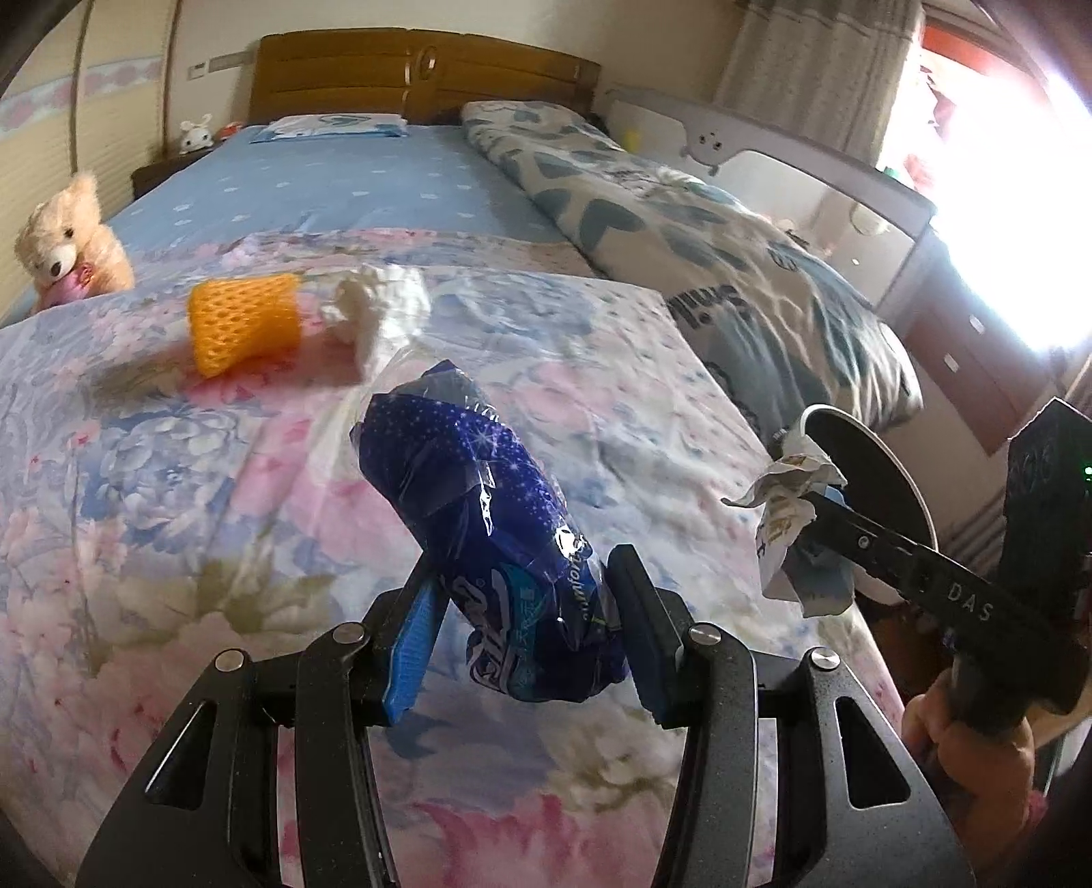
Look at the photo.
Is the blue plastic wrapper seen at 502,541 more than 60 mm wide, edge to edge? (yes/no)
no
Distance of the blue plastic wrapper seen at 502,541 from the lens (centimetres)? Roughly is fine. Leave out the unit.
10
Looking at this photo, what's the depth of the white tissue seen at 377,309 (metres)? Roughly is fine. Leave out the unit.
0.23
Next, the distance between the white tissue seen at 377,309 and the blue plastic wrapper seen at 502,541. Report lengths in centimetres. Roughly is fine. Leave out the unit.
18
